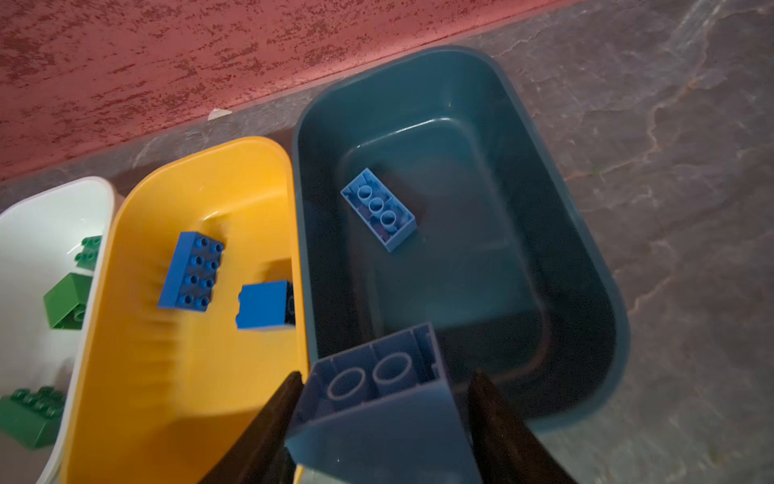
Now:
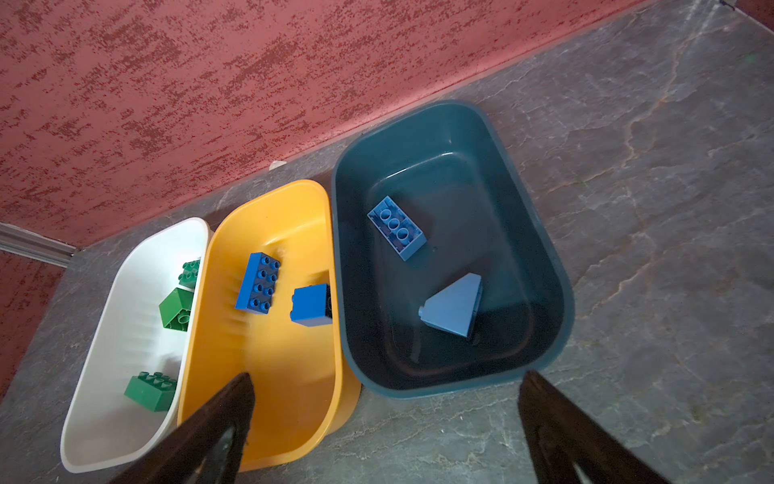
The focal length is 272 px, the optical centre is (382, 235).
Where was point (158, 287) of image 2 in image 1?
[43, 270]
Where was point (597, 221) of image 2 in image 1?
[614, 223]
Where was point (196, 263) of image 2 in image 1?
[100, 240]
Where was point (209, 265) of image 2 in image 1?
[115, 246]
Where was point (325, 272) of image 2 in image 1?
[286, 261]
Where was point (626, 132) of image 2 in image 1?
[649, 119]
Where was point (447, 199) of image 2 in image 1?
[439, 181]
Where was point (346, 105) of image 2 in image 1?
[312, 44]
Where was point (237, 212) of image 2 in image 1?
[160, 173]
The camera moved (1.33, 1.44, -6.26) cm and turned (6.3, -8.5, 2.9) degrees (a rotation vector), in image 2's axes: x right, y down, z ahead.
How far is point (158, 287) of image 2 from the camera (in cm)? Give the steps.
Same point in image 1: (43, 270)
Lens distortion: small
With the camera's turn undone = (43, 270) rotated by (-6.3, 8.5, -2.9) degrees = (127, 307)
Shift in x = 127 − 158 = -31 px
Pixels from centre = 127 − 382 = -255 px
Depth = (focal length × move right − pixels from centre × move ahead) / shift = (272 × 1.33 − (-255) × (-6.26)) / (-31) = (361.76 − 1596.3) / (-31) = -1234.54 / (-31) = 39.8 cm
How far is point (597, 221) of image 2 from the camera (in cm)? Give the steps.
Same point in image 1: (614, 223)
Lens distortion: small
With the camera's turn undone = (614, 223) rotated by (-6.3, 8.5, -2.9) degrees = (694, 239)
Shift in x = 694 − 597 = 97 px
Pixels from centre = 694 − 382 = 312 px
Depth = (focal length × move right − pixels from centre × move ahead) / shift = (272 × 1.33 − 312 × (-6.26)) / 97 = (361.76 − (-1953.12)) / 97 = 2314.88 / 97 = 23.9 cm
